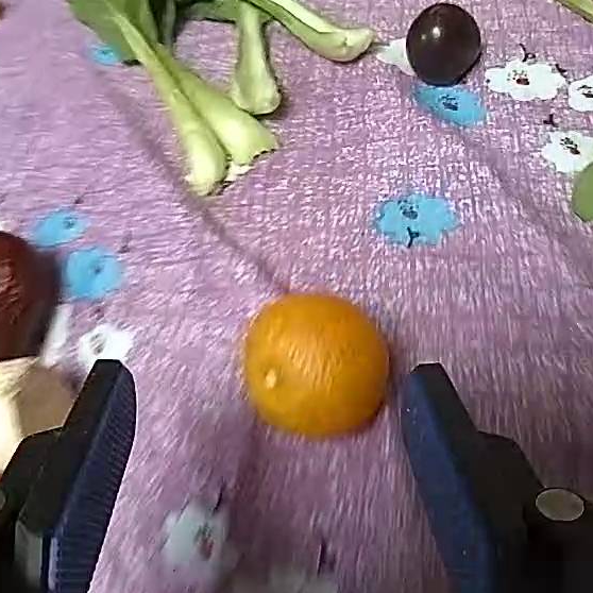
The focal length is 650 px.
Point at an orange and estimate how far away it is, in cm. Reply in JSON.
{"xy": [318, 367], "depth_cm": 13.2}
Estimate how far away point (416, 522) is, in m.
0.129
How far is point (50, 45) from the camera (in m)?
0.302
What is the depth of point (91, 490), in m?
0.086
